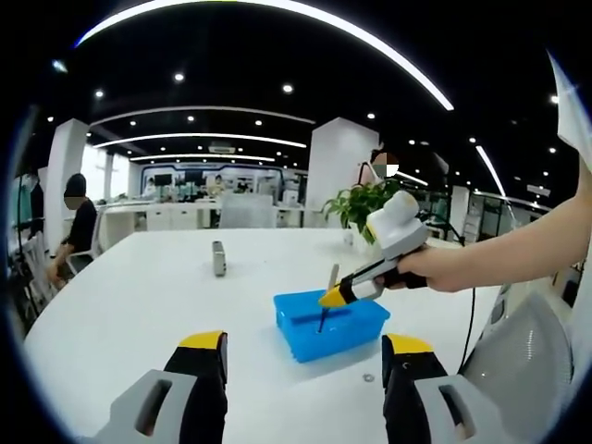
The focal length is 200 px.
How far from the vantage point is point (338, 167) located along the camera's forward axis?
3.022m

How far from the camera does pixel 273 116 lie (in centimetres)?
347.3

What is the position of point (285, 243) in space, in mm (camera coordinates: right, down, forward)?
(-94, 15, 871)

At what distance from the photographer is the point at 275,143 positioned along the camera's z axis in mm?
4658

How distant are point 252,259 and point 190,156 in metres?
5.230

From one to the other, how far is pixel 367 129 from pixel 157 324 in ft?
12.531

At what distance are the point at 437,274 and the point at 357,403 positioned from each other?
0.613 feet

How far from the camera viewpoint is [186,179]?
14.115ft

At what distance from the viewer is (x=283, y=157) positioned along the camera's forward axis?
4.798 meters

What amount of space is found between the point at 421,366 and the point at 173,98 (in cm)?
396.5

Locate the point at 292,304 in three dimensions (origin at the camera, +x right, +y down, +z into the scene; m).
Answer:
(-0.024, 0.114, 0.334)

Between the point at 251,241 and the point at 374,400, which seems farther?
the point at 251,241

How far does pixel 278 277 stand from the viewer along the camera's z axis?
1.703 feet

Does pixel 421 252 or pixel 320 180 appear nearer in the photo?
pixel 421 252

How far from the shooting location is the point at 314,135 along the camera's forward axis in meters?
3.593

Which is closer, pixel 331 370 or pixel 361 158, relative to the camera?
pixel 331 370

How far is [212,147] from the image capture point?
171.10 inches

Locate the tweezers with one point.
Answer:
(323,317)

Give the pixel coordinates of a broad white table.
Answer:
(140, 306)

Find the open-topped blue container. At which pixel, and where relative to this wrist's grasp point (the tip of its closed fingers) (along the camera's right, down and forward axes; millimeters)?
(356, 334), offset (73, 84, 149)
